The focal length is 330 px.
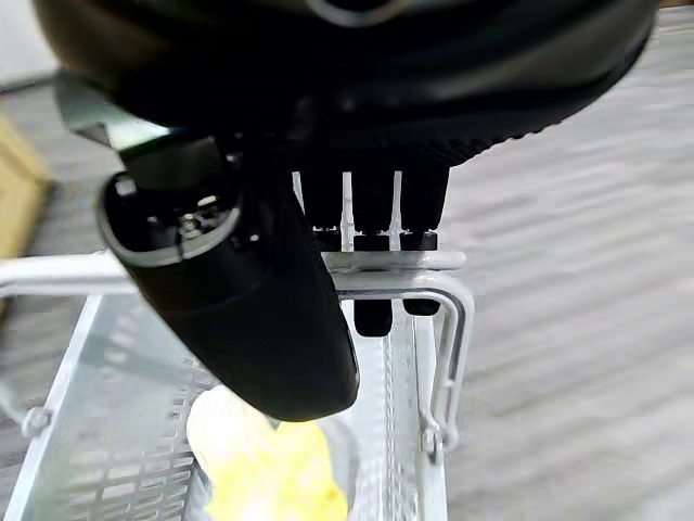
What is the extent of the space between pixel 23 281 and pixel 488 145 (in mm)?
152

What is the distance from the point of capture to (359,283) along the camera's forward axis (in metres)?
0.10

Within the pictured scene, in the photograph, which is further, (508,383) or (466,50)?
(508,383)

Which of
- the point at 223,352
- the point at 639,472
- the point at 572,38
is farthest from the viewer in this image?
the point at 639,472

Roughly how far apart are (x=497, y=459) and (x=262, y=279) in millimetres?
635

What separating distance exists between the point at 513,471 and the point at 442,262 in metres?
0.59

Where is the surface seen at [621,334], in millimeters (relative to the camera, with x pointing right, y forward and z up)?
(555, 659, -128)

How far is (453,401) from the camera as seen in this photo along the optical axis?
0.14 m

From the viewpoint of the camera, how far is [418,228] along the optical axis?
11.9 cm

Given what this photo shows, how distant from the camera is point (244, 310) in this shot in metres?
0.06

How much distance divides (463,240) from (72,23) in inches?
35.47

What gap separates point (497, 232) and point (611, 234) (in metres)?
0.27

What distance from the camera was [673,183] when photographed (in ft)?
3.00

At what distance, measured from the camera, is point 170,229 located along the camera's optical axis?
0.195ft

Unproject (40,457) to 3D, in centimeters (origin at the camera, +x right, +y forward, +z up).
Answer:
(-17.3, 18.4, -10.6)

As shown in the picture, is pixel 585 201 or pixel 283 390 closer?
pixel 283 390

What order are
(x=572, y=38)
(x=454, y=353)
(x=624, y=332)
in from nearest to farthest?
(x=572, y=38) < (x=454, y=353) < (x=624, y=332)

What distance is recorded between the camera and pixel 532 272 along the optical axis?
0.78 meters

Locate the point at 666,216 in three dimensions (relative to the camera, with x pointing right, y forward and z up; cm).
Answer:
(83.3, 84.8, 14.2)

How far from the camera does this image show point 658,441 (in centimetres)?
53.7

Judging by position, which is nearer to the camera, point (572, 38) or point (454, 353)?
point (572, 38)

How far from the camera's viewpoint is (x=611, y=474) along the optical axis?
20.31 inches

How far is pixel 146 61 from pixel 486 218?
97.0 cm
